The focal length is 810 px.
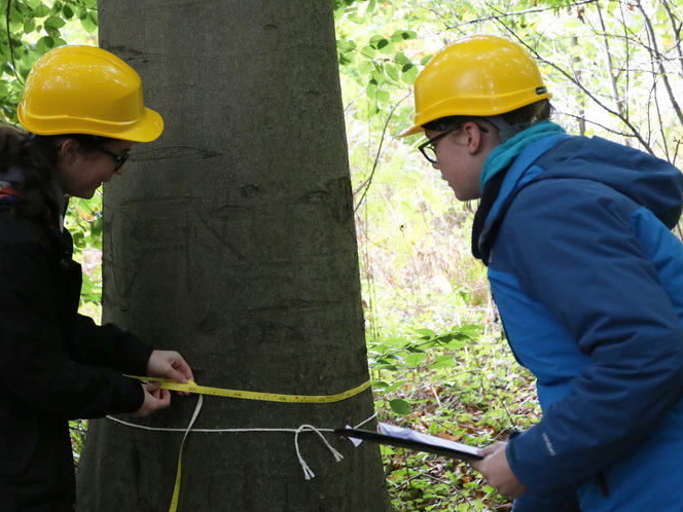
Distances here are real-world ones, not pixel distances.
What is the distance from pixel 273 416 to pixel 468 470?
2.53m

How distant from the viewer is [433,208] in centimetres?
1001

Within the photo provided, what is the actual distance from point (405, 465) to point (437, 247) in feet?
17.0

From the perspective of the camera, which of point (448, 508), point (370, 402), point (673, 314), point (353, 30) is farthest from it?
point (353, 30)

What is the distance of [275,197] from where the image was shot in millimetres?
2367

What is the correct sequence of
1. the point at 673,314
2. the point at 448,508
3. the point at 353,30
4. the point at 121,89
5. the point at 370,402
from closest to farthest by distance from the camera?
the point at 673,314
the point at 121,89
the point at 370,402
the point at 448,508
the point at 353,30

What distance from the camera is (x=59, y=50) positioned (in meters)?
2.25

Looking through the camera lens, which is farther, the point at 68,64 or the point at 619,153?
the point at 68,64

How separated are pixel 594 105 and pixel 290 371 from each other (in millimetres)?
5778

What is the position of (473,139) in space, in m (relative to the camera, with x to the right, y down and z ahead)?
(0.33, -0.29, 2.02)

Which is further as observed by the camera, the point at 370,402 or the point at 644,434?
the point at 370,402

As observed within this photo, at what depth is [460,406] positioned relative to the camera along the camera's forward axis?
226 inches

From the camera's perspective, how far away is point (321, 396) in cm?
241

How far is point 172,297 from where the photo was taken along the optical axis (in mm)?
2387

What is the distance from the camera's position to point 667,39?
8.14 meters

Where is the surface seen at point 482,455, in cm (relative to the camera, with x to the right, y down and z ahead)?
(31, 44, 182)

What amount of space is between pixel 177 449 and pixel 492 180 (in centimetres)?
122

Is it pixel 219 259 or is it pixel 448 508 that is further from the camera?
pixel 448 508

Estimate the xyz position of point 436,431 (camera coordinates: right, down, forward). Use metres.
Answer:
(0.55, 1.02, 4.81)

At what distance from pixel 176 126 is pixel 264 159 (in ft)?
0.93

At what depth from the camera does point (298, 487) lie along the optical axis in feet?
7.78

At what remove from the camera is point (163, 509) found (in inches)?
95.0

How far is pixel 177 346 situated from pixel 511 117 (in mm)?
1145
